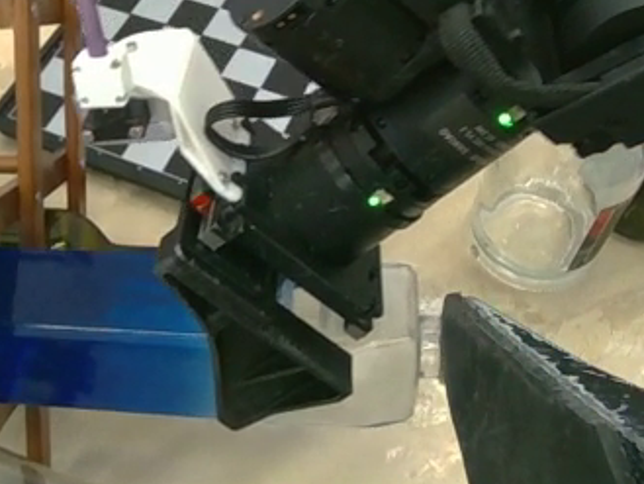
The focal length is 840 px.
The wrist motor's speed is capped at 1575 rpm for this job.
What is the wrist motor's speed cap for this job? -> The wrist motor's speed is capped at 1575 rpm.
Please report the distance between the lens and the spot near (71, 328). Write numbers in words. -> fifteen inches
How much further from the lens than point (633, 69) is point (163, 167)? Write numbers in words. -> fifteen inches
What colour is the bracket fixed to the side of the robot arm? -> The bracket is white.
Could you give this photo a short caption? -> A robot gripper reaches over a clear and blue object, with a glass container nearby.
Has point (433, 214) got more than 16 inches of space between it and the camera? Yes or no? -> yes
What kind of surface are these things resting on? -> They are on a pale beige surface.
